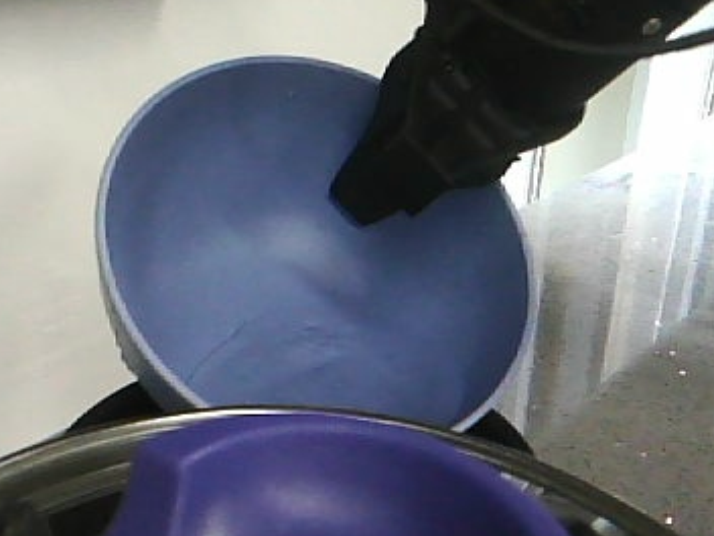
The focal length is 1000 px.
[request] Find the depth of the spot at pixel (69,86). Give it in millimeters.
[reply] 538 millimeters.
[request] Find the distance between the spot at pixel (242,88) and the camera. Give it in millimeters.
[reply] Approximately 360 millimeters.
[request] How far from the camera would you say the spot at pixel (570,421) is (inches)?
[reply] Somewhere near 25.4 inches.
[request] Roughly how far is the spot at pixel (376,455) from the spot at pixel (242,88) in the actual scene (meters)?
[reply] Estimated: 0.279 meters.
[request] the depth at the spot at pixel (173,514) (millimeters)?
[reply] Approximately 89 millimeters.
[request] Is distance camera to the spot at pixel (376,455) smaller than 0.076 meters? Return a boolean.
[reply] false
